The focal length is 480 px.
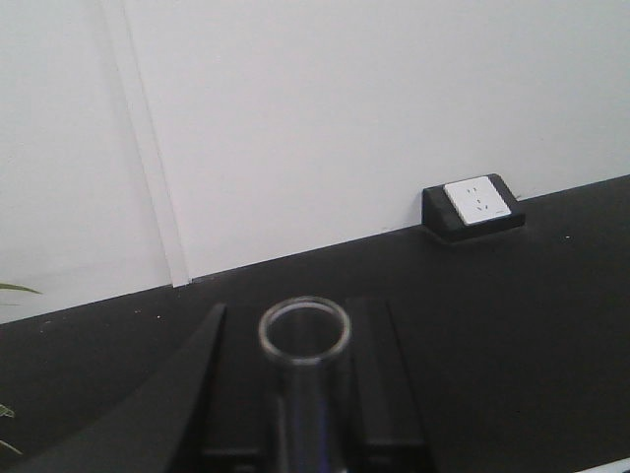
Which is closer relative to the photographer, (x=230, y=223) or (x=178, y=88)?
(x=178, y=88)

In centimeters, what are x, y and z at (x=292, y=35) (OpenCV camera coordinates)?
(-1.8, -25.5, 68.9)

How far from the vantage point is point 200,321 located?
0.67 m

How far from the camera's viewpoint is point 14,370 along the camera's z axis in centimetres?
61.7

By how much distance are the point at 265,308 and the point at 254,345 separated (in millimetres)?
596

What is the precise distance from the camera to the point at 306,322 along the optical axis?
9.3cm

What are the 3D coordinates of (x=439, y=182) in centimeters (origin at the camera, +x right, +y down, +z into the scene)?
(23.5, -5.8, 85.4)

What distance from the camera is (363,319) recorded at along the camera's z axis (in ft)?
0.36

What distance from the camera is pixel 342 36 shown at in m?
0.71

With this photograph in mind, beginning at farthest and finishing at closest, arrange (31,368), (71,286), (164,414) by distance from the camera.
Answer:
1. (71,286)
2. (31,368)
3. (164,414)

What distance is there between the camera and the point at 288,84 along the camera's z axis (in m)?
0.71

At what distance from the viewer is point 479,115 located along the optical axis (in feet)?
2.71

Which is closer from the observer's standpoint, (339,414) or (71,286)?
(339,414)

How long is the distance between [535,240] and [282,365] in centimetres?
78.0

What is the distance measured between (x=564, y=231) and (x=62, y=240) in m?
0.77

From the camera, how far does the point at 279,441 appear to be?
0.09m

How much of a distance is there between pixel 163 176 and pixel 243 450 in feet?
2.19

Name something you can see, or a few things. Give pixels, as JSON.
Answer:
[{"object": "glass tube", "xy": [306, 415]}]
